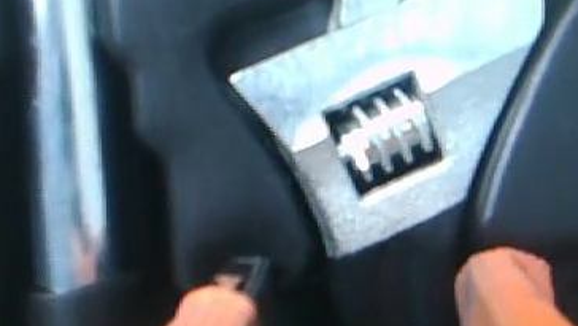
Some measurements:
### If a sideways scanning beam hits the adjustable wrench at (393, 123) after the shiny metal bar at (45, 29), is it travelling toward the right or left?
Right

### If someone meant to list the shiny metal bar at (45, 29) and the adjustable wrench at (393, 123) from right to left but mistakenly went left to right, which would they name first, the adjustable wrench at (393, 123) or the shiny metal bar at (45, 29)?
The shiny metal bar

